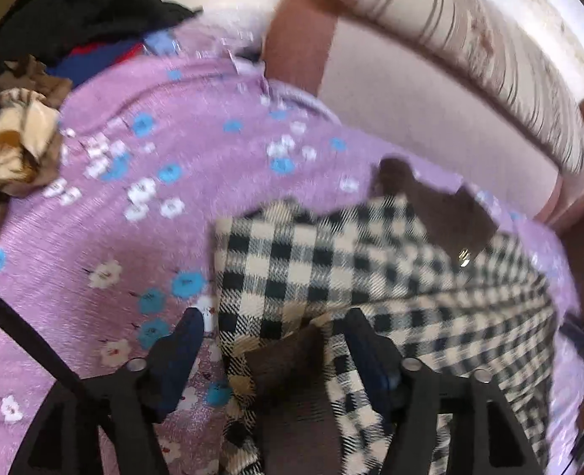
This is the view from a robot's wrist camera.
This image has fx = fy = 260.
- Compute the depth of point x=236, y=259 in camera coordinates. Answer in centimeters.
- 16.7 cm.
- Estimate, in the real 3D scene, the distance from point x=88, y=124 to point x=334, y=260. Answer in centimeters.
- 29.5 cm.
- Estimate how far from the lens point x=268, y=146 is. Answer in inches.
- 11.0 in.
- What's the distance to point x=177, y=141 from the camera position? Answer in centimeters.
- 24.2 cm.
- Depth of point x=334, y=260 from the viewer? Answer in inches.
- 6.8 in.
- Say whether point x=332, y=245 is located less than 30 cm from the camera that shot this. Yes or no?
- Yes.
